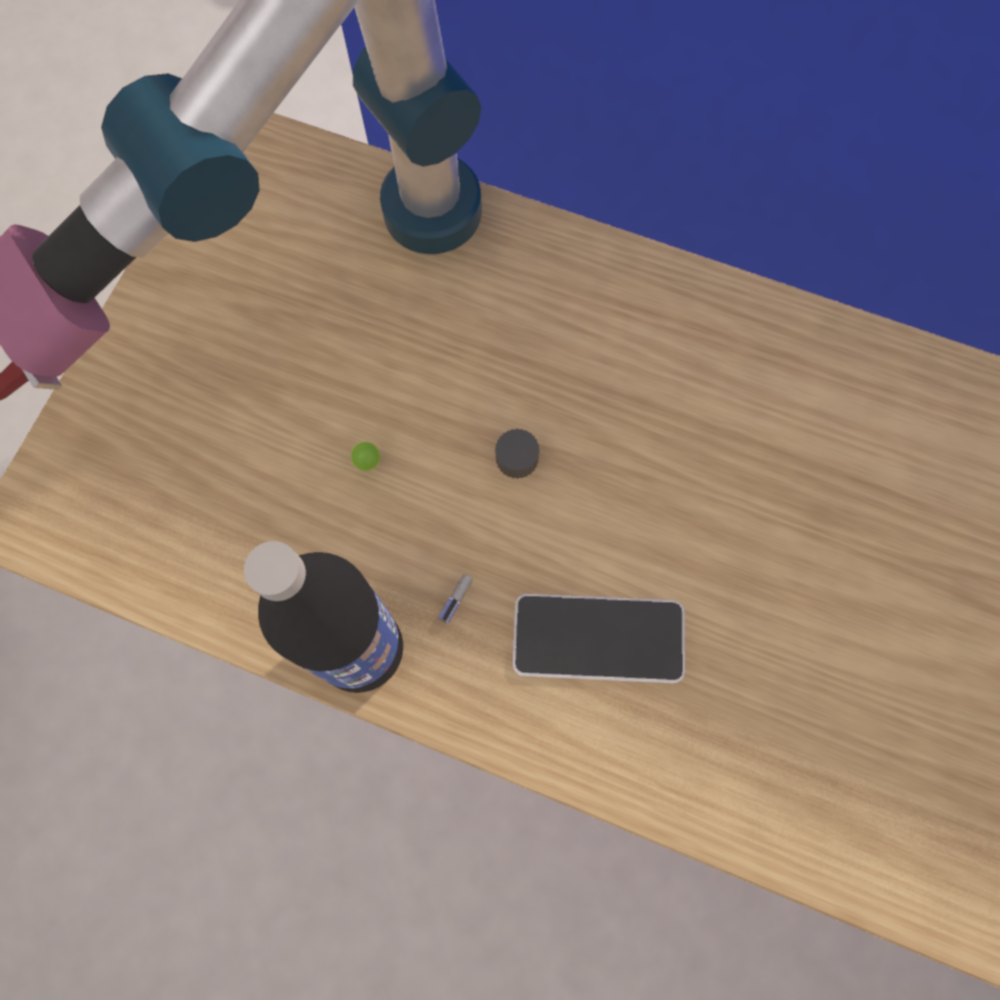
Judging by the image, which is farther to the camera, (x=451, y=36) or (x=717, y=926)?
(x=717, y=926)

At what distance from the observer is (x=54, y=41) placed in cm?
217.1

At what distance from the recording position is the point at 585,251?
0.903 meters

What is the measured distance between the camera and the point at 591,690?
776 mm

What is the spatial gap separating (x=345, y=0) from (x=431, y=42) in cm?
10.4

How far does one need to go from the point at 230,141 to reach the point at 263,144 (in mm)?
358

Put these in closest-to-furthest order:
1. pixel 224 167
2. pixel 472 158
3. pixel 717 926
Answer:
pixel 224 167, pixel 472 158, pixel 717 926

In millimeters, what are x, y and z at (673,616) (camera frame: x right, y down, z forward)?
(148, 99, 785)

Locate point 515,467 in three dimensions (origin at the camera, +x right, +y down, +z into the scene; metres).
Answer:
(0.014, -0.029, 0.812)

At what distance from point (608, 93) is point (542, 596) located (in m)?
0.652

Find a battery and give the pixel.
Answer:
(455, 598)

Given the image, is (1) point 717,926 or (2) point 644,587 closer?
(2) point 644,587

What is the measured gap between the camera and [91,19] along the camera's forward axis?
219.0 centimetres

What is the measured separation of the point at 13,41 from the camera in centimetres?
217.3

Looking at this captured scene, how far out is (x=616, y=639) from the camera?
78.0 centimetres

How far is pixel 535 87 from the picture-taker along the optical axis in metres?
1.136

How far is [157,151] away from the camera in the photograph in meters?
0.597

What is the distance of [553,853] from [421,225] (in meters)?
1.169

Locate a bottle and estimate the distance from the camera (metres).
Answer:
[324, 617], 0.569 metres
